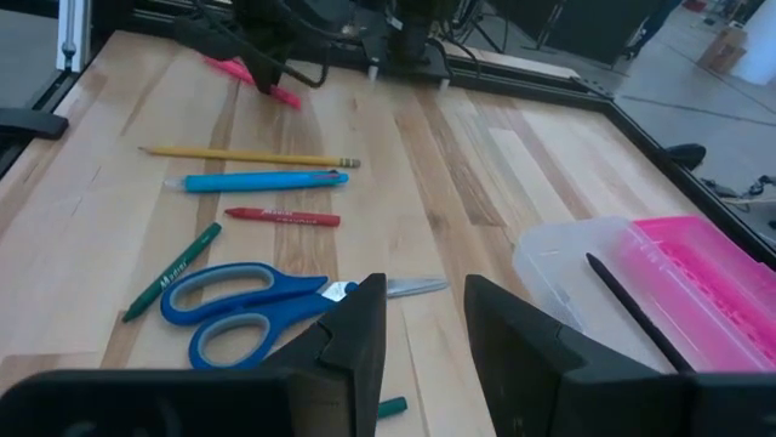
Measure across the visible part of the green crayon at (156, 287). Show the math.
Physical size ≈ 8.6 cm
Endpoints: (124, 321), (218, 224)
Size in the image = √((218 − 124)² + (321 − 224)²) = 135 px
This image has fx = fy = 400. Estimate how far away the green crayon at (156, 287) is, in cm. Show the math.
Depth = focal length × physical size ÷ size in the image = 400 × 8.6 ÷ 135 = 25.5 cm
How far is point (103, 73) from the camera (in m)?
0.390
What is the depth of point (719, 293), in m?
0.390
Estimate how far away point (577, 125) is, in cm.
60.7
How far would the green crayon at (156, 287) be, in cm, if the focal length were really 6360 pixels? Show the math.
Depth = focal length × physical size ÷ size in the image = 6360 × 8.6 ÷ 135 = 405.2 cm
